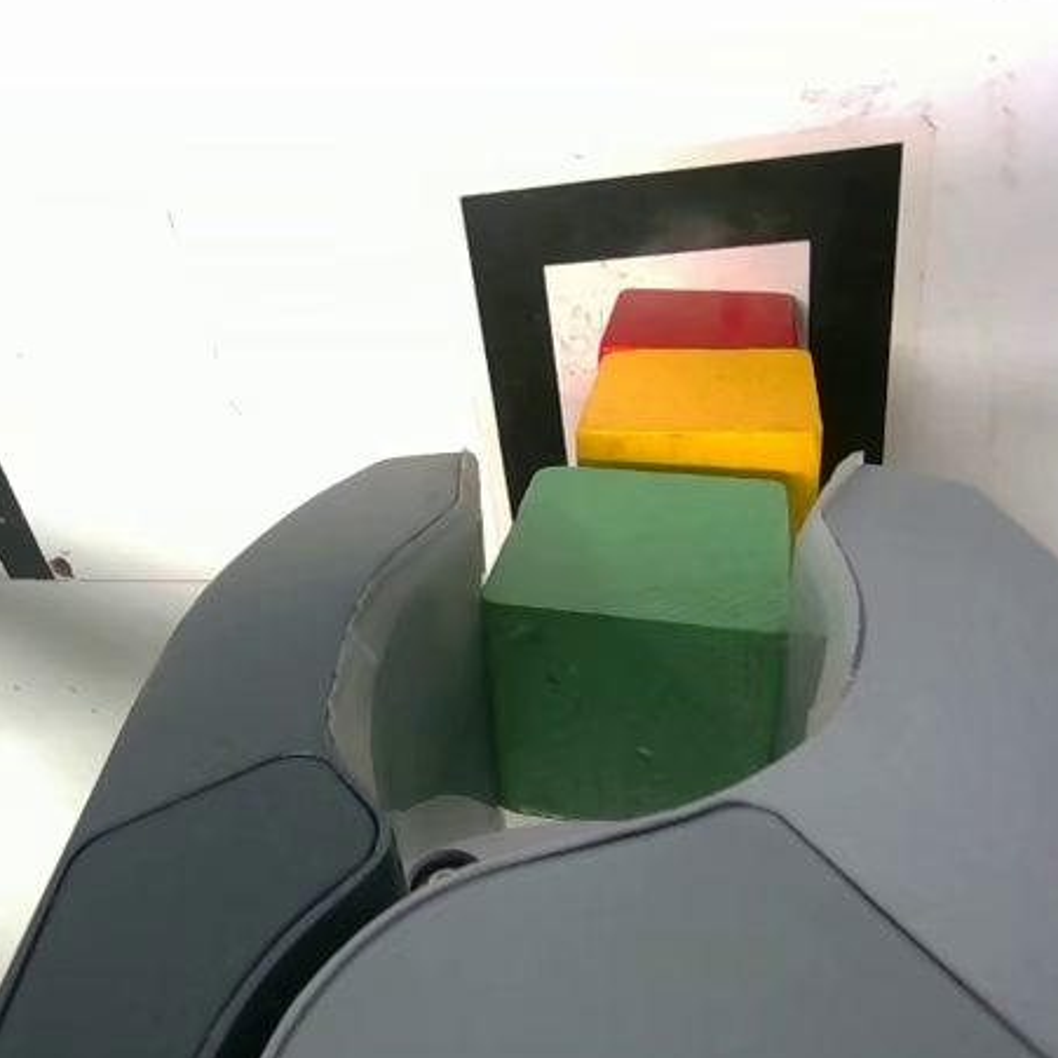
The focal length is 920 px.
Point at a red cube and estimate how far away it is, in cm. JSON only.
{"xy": [650, 317], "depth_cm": 20.2}
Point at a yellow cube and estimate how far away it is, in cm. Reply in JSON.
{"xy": [681, 411], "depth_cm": 15.8}
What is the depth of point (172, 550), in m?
0.30
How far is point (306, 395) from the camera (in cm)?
25.7
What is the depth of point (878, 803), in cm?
6.2
